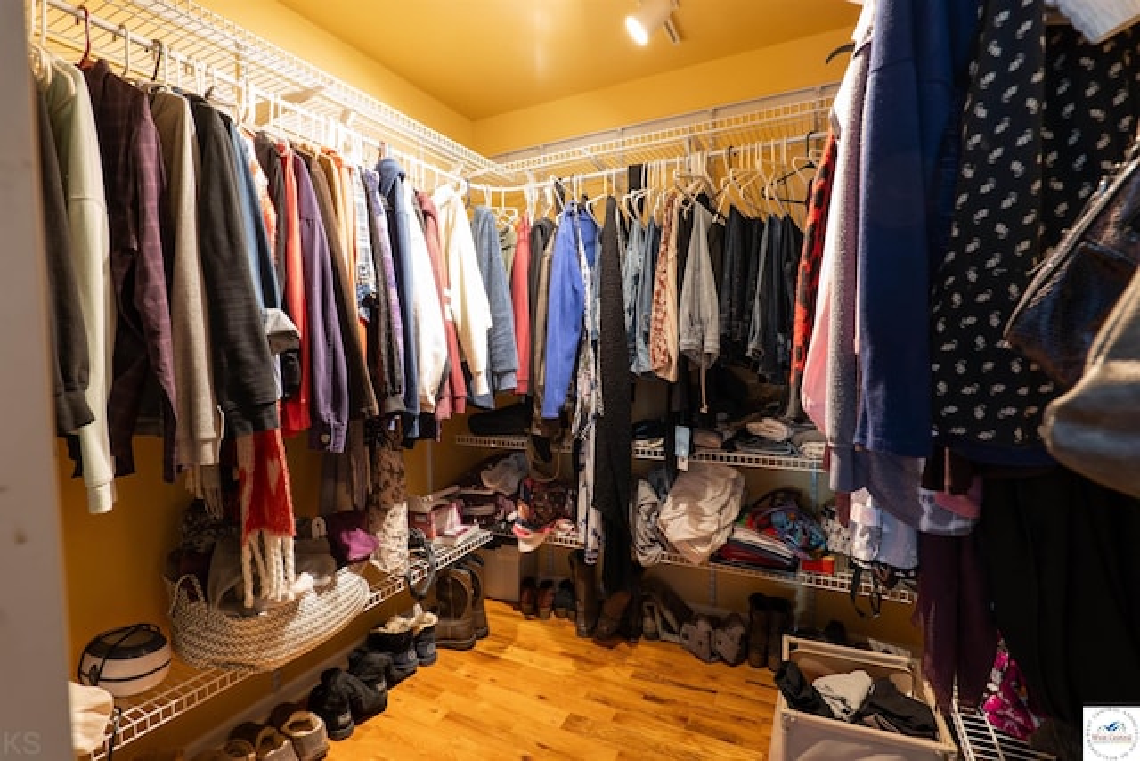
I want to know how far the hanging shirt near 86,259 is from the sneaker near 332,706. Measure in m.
Just about 1.331m.
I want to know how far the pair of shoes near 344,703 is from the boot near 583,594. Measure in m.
Just about 0.874m.
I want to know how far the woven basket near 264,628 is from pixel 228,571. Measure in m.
Just about 0.153m.
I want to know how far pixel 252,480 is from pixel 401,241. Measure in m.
Just about 0.717m.
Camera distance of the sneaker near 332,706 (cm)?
It's about 168.8cm away.
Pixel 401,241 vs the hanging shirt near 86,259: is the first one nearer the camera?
nope
